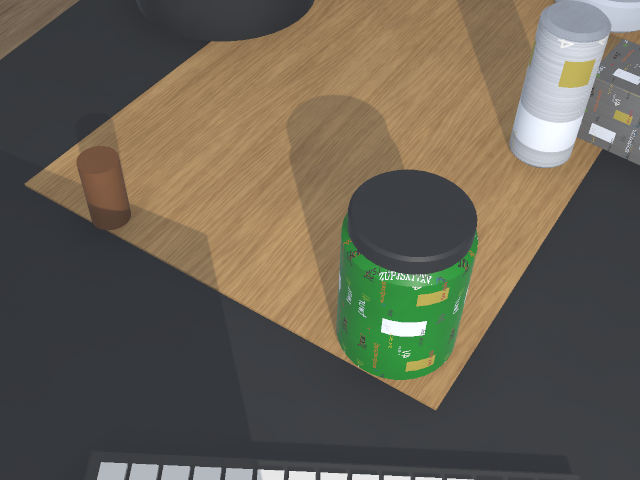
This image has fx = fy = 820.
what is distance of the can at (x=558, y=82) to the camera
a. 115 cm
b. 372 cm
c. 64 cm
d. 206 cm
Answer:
c. 64 cm
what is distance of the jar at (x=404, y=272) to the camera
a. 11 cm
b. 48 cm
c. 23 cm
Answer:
b. 48 cm
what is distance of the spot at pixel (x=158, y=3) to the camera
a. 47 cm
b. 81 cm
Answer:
b. 81 cm
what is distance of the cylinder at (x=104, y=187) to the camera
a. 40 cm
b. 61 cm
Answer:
b. 61 cm
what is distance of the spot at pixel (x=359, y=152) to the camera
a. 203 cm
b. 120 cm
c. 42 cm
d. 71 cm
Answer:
d. 71 cm
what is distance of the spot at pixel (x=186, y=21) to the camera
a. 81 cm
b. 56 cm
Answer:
a. 81 cm
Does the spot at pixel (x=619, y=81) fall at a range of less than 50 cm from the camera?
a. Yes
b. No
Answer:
b. No
